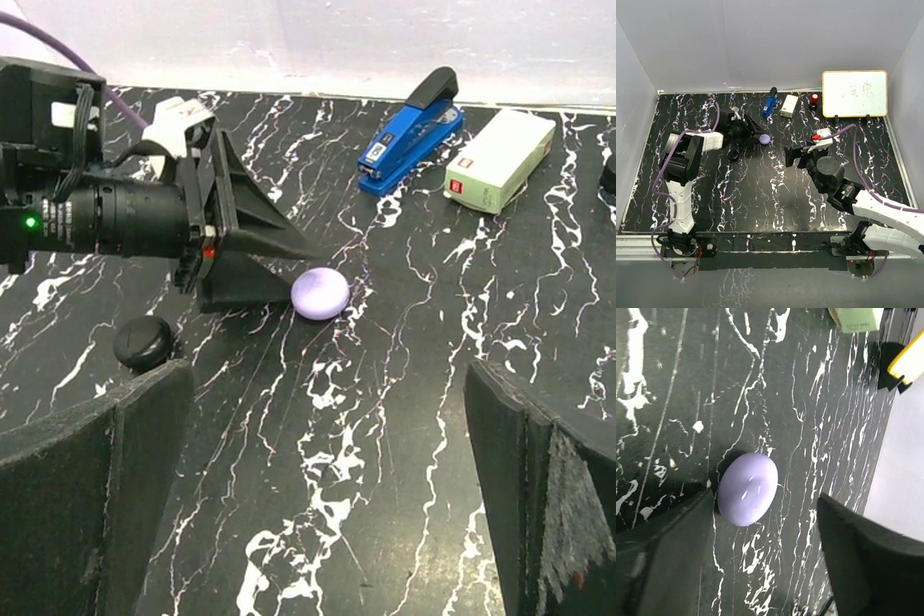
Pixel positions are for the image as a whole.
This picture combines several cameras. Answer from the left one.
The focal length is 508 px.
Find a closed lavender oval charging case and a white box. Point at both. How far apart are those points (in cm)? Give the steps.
Closed lavender oval charging case: at (320, 293), depth: about 42.3 cm
White box: at (499, 159), depth: about 45.8 cm
Offset in the image plane: about 20.1 cm
Depth offset = 45.8 - 42.3 = 3.5 cm
Distance = sqrt(offset in the image plane^2 + depth offset^2) = sqrt(20.1^2 + 3.5^2) = 20.4 cm
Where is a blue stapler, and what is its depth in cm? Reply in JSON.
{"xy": [409, 127], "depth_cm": 49.6}
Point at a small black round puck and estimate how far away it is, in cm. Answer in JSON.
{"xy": [144, 344], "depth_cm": 41.8}
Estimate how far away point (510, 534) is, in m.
0.109
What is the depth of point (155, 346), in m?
0.417
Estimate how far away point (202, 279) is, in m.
0.406
